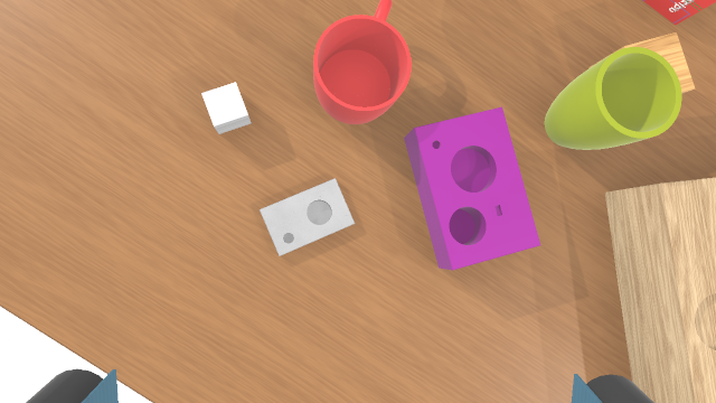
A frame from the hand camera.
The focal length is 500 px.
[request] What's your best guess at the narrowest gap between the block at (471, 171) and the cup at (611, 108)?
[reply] 4.3 cm
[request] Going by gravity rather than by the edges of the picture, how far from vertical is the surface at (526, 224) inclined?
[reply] 90 deg
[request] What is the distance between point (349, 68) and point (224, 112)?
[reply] 11.4 cm
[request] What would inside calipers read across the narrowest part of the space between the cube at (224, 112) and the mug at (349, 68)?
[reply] 5.7 cm
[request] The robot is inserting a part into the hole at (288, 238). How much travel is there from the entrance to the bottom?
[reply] 0.5 cm
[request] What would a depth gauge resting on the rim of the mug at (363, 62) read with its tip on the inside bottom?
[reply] 5.4 cm
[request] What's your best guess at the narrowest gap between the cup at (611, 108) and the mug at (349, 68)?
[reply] 12.7 cm
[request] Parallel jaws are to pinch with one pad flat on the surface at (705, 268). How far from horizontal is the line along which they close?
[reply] 90 deg
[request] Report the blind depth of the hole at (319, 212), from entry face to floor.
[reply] 0.7 cm
